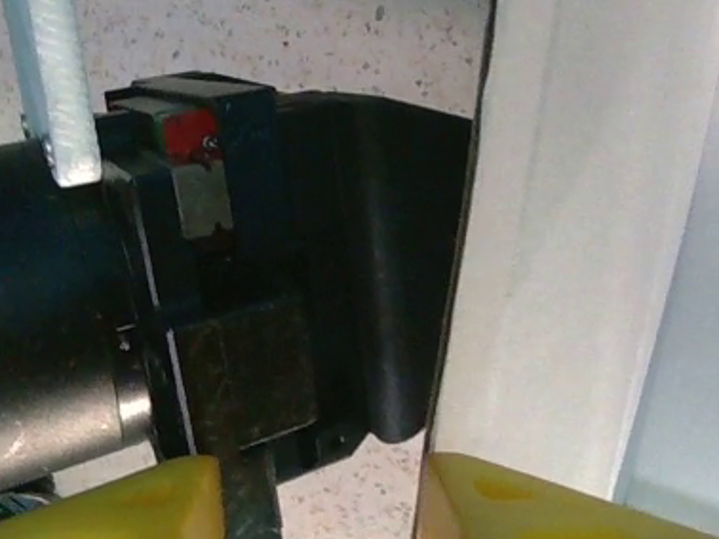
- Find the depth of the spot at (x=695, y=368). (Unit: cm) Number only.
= 25.9
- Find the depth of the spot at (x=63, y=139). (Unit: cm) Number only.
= 10.2
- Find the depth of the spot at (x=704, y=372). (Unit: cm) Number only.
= 25.8
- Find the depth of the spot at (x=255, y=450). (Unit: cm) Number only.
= 10.3
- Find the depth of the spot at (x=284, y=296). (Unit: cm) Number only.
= 9.9
